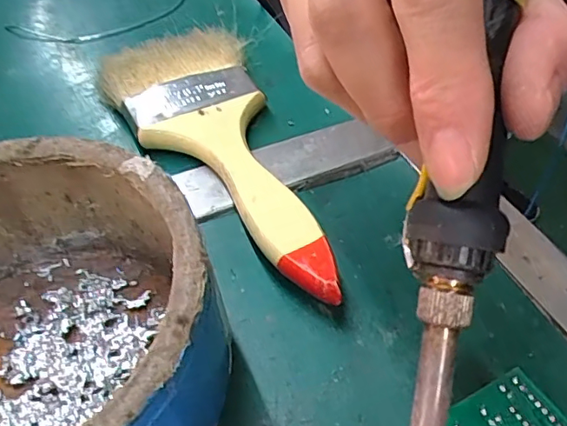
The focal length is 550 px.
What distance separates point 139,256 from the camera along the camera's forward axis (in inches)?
8.91

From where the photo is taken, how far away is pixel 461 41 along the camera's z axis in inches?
4.54

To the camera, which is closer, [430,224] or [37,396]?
[430,224]

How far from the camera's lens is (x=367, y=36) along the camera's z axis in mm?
128

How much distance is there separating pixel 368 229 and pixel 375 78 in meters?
0.12

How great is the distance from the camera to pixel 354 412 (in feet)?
0.61

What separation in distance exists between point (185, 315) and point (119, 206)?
0.245 feet

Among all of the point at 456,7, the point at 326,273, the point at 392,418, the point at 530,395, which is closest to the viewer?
the point at 456,7

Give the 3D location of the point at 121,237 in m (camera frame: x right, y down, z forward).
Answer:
(-0.065, 0.010, 0.222)

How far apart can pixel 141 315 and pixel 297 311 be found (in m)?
0.06

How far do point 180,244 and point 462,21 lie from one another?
9.5 centimetres

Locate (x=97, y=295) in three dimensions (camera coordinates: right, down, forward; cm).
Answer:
(-7.3, 3.2, 21.8)

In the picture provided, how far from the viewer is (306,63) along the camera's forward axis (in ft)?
0.48

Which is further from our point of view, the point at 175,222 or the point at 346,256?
the point at 346,256

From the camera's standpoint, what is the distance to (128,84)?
29.4 cm

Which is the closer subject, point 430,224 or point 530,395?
point 430,224

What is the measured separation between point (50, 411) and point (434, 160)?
15.1 centimetres

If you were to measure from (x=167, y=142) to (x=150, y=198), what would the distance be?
10.4cm

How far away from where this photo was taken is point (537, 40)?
0.12 m

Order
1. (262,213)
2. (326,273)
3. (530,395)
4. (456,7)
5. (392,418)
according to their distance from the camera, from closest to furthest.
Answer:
1. (456,7)
2. (530,395)
3. (392,418)
4. (326,273)
5. (262,213)

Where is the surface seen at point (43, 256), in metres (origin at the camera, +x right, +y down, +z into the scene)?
(-0.100, 0.018, 0.230)

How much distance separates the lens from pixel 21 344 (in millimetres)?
203

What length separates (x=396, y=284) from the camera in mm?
221
